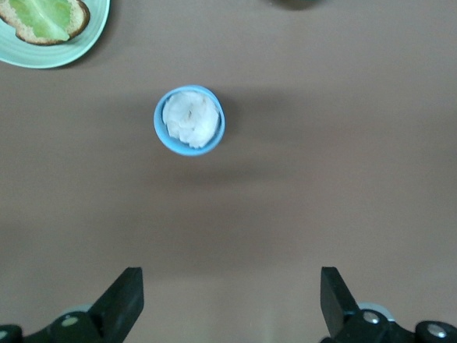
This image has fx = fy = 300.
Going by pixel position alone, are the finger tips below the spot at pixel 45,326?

no

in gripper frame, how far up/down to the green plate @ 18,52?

up 7.0 in

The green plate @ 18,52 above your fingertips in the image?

yes

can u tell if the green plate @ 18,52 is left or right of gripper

left

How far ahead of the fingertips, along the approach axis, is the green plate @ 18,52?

9.0 in

